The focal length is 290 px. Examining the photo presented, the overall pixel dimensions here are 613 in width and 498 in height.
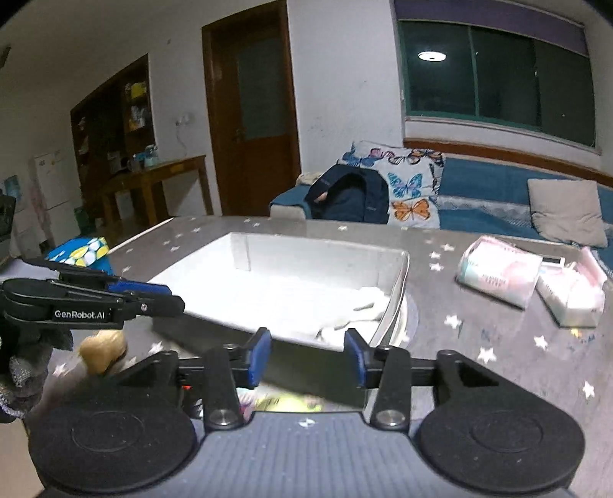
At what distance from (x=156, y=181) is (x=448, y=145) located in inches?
91.59

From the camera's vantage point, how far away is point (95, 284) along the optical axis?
7.70 inches

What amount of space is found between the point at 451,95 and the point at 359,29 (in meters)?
1.064

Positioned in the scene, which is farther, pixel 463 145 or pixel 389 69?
pixel 463 145

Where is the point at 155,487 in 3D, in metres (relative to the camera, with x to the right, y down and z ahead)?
(-0.026, 0.038, 0.032)

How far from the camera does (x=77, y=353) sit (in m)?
0.297

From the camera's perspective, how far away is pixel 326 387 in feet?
0.755

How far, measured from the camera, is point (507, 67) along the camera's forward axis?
63.77 inches

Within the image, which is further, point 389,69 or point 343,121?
point 343,121

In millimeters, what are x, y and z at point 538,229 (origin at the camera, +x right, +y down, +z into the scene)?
(1465, -229, 1341)

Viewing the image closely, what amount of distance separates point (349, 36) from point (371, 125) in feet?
2.376

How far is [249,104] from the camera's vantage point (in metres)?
2.328

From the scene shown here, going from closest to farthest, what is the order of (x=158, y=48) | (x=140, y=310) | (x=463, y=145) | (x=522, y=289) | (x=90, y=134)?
(x=140, y=310)
(x=522, y=289)
(x=463, y=145)
(x=158, y=48)
(x=90, y=134)

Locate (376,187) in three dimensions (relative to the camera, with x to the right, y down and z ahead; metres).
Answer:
(0.340, -0.381, 1.321)

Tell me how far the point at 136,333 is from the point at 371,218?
1.196 meters

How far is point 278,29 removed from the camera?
1851 millimetres

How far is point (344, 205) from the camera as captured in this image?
1.399m

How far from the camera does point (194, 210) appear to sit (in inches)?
110.18

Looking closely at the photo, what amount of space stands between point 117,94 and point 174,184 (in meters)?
1.770

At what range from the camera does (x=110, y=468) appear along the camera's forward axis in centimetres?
3.2

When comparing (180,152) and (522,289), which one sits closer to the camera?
(522,289)

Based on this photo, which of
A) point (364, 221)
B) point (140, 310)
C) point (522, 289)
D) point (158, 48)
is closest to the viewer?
point (140, 310)

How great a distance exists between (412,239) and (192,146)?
8.464 ft
